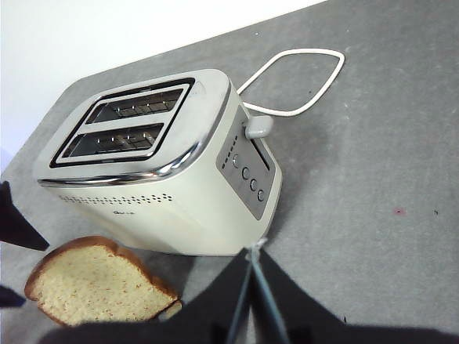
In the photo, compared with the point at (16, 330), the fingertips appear higher.
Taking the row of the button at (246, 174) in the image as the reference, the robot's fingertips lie below it.
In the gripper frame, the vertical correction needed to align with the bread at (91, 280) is 0.15 m down.
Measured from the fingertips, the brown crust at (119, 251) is 0.30 m away.
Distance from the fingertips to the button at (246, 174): 0.26 m.
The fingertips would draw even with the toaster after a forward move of 0.20 m.
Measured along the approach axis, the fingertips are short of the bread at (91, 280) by 0.21 m.
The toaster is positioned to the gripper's left.
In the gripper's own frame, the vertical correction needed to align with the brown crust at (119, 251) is 0.13 m down.
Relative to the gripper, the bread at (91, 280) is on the left.
